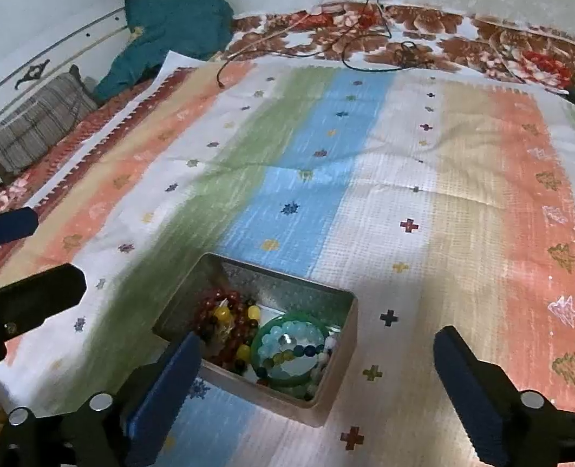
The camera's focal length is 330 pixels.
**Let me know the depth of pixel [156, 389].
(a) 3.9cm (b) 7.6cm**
(b) 7.6cm

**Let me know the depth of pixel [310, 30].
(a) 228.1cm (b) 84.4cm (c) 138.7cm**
(b) 84.4cm

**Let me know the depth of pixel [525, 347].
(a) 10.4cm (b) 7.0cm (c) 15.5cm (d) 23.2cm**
(d) 23.2cm

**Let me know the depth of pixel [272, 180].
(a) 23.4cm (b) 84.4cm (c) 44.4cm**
(c) 44.4cm

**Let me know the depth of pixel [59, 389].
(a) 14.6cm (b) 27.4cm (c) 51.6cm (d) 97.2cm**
(b) 27.4cm

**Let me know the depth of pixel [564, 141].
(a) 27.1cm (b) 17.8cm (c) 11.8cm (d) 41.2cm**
(d) 41.2cm

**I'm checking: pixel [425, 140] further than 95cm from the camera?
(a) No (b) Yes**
(a) No

